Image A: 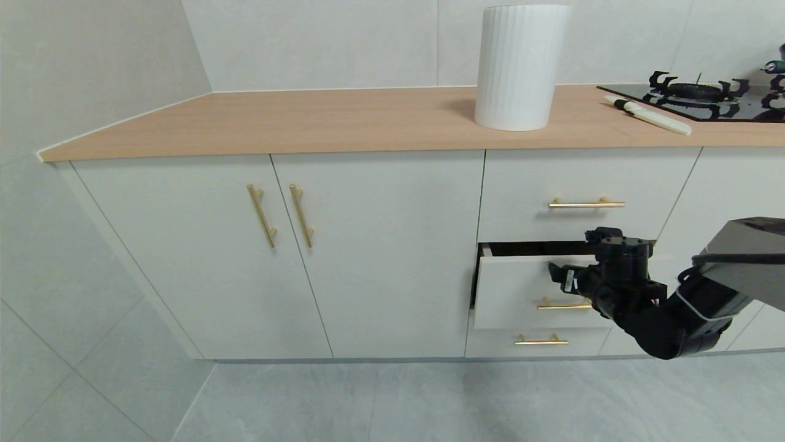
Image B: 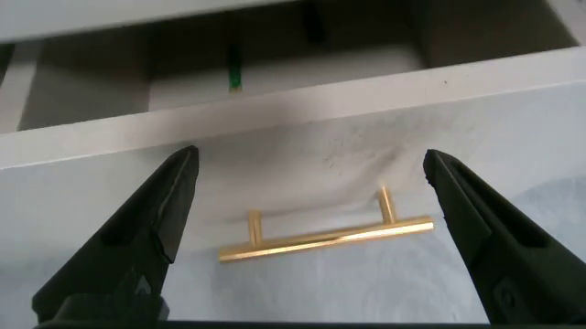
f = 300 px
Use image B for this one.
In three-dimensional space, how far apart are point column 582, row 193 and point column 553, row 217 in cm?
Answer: around 9.7 cm
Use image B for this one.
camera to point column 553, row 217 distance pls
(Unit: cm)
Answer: around 63.8 cm
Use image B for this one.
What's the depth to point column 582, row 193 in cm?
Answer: around 65.6 cm
